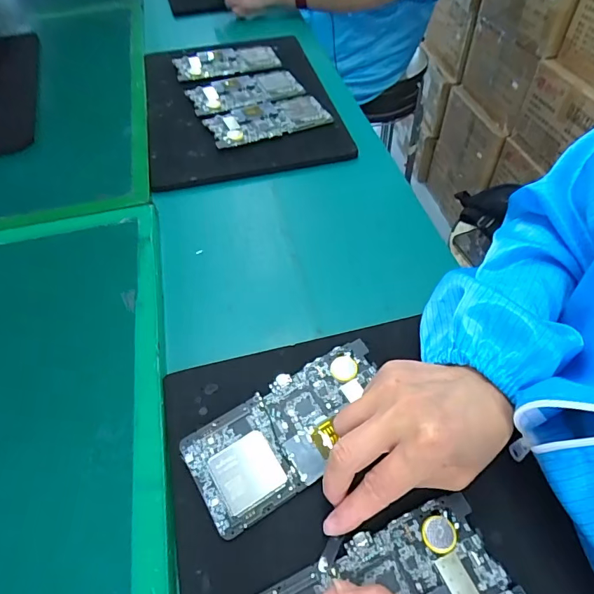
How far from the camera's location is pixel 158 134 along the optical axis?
0.54 m

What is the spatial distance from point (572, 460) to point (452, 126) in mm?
1331

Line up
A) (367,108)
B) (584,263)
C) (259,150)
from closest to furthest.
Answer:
(584,263) → (259,150) → (367,108)

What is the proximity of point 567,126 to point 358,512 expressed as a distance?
99.9 cm

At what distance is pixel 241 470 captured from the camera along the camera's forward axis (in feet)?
0.95

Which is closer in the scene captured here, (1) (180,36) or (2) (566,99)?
(1) (180,36)

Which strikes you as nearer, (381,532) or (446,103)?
(381,532)

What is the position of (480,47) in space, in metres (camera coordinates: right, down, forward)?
(0.509, -0.692, 1.183)

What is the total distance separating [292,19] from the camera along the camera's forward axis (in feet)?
2.54

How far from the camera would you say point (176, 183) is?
49.3 centimetres

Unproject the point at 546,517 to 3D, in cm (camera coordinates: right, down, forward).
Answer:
(15.7, 13.9, 26.8)

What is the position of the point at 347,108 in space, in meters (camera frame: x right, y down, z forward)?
(0.068, -0.253, 0.571)

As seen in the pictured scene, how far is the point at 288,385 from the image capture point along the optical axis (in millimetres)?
321

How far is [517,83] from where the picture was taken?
1.05 meters

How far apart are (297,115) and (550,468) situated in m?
0.48

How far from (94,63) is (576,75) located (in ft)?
3.09

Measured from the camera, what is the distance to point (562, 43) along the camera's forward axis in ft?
3.00

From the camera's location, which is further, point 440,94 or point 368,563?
point 440,94

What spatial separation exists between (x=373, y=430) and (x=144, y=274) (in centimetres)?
25.6

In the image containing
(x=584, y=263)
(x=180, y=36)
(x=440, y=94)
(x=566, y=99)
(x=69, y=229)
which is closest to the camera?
(x=584, y=263)

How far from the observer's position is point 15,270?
1.441ft

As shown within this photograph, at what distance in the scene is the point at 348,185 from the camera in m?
0.53

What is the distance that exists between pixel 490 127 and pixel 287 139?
869 millimetres
